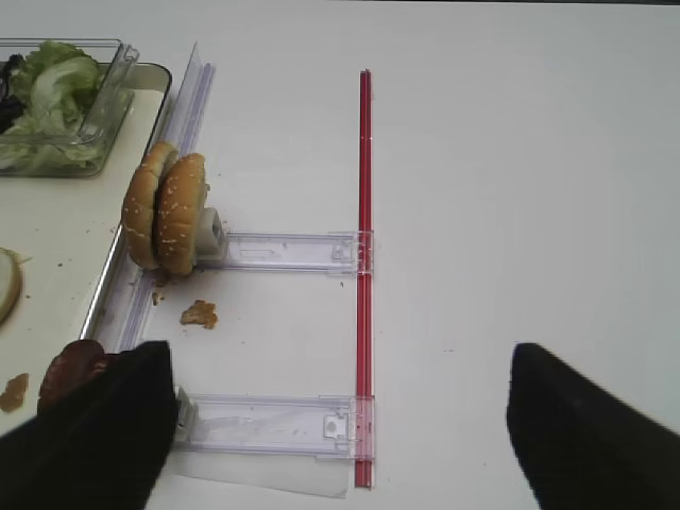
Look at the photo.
Of the spot at (140, 335) and the spot at (140, 377), the camera is closer to the spot at (140, 377).
The estimated depth of the spot at (242, 153) from the camera is 18.6 in.
A straight line from the spot at (550, 155) to the spot at (242, 153) would be 11.0 in long.
The spot at (210, 303) and the spot at (140, 335) sit about 2.0 in from each other.
Along the camera's viewing axis, the spot at (644, 309) is 15.0 in out.
